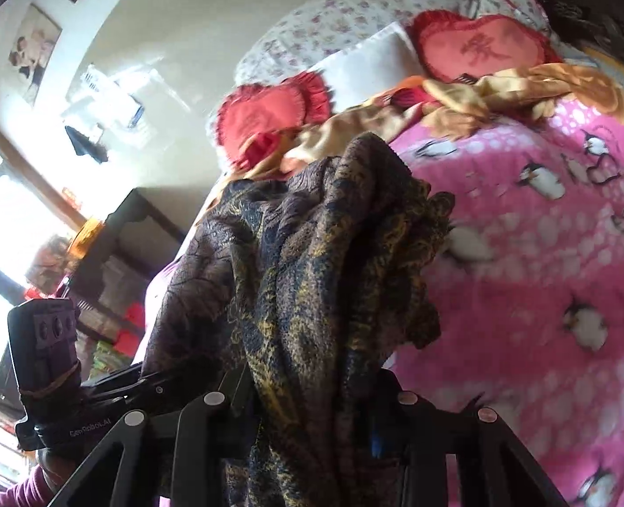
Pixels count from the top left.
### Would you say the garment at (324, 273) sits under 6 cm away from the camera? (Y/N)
N

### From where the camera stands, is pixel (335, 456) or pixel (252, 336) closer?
That's pixel (335, 456).

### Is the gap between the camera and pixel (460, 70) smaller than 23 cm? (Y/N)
N

